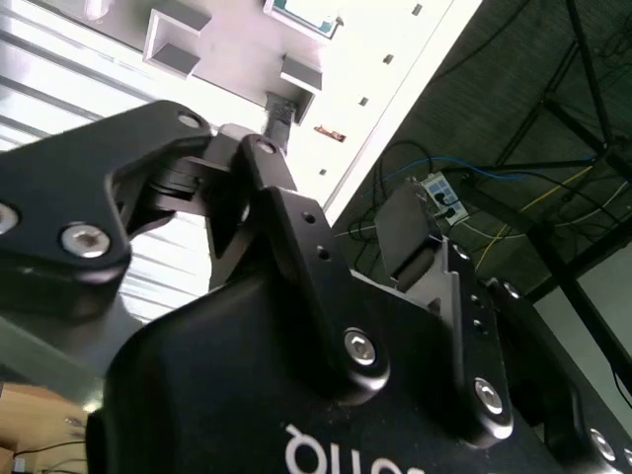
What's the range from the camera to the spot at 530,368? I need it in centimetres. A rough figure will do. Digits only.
11
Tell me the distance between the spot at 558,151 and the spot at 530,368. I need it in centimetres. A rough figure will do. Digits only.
140
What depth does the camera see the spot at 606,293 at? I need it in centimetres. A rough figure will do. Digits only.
111
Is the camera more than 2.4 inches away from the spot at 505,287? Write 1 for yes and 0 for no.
1
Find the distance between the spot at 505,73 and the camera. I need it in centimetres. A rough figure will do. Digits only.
111
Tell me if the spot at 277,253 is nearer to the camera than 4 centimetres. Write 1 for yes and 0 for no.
0
